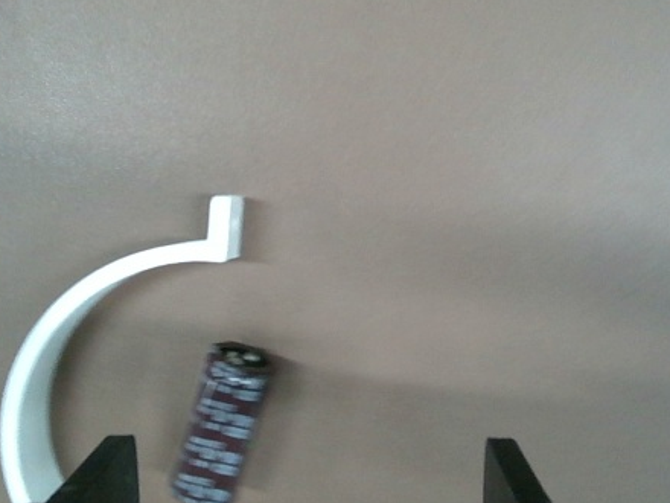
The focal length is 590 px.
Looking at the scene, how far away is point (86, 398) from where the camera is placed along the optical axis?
25.8 centimetres

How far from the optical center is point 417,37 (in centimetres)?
23.6

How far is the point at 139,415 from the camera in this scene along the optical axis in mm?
258

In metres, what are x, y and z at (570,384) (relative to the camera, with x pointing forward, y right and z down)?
(0.254, 0.102, 0.058)

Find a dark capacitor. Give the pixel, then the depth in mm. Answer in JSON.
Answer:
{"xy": [223, 426], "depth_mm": 230}

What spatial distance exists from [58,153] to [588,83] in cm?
21.9

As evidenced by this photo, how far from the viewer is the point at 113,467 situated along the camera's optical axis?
0.14 meters

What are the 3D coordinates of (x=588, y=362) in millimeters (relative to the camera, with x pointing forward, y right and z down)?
(253, 110, 48)

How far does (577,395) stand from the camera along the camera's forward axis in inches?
10.03

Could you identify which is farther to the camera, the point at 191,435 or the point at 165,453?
the point at 165,453

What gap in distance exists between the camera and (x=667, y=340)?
25.1 cm

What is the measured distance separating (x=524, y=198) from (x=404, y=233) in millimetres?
52

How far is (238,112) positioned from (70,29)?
0.07 metres

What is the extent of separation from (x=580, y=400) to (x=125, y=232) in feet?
0.68

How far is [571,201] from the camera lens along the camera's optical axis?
244 millimetres

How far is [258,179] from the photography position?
24.4cm

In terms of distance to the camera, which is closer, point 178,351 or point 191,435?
point 191,435
